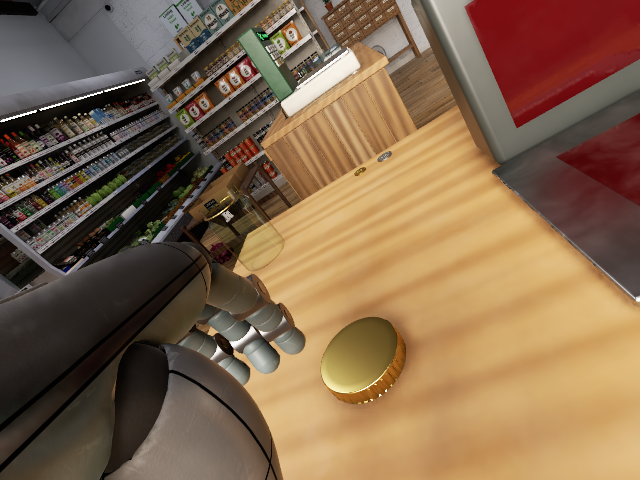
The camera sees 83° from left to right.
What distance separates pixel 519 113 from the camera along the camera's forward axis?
14.60 inches

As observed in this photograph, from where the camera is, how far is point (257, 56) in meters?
1.693

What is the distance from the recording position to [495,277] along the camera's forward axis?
292mm

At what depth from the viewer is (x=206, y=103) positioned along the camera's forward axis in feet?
13.573

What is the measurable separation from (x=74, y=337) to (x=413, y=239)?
36.2 cm

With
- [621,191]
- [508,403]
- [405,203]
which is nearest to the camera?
[508,403]

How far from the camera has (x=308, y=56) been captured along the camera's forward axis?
13.503ft

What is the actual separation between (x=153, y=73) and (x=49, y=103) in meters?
1.093

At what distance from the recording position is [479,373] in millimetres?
239

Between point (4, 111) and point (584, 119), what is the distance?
14.289 feet

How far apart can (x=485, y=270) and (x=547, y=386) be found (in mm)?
112

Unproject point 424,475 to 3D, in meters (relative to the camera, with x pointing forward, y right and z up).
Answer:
(0.212, 0.061, -0.138)

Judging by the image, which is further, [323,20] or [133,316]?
[323,20]

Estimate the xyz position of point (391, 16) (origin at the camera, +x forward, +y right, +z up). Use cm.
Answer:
(530.0, 104.9, 327.8)

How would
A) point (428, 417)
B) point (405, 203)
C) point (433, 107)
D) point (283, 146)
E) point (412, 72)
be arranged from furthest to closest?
point (412, 72), point (433, 107), point (283, 146), point (405, 203), point (428, 417)

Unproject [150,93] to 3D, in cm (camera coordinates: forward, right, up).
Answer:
(596.4, -279.7, 241.8)

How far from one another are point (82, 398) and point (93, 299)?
24mm

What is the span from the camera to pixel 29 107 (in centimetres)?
350.9

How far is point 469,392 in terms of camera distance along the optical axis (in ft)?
0.765

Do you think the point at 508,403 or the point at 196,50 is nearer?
the point at 508,403

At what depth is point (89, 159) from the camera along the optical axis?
13.441ft

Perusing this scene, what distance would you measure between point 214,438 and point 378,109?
5.653 ft

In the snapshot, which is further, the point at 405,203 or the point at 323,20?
the point at 323,20
